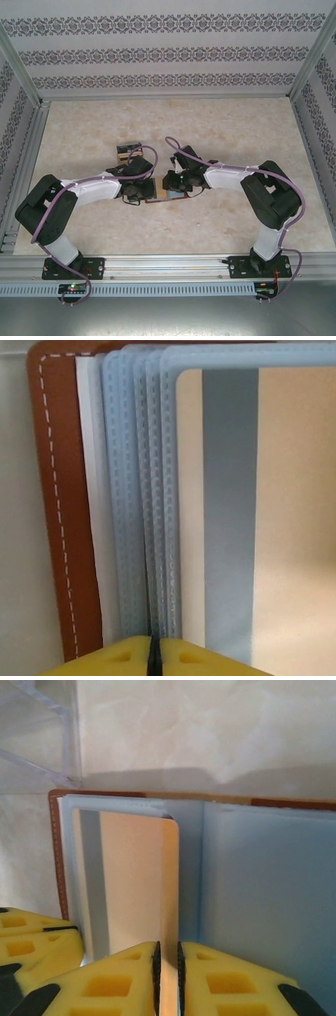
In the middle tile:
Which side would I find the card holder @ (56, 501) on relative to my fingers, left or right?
left
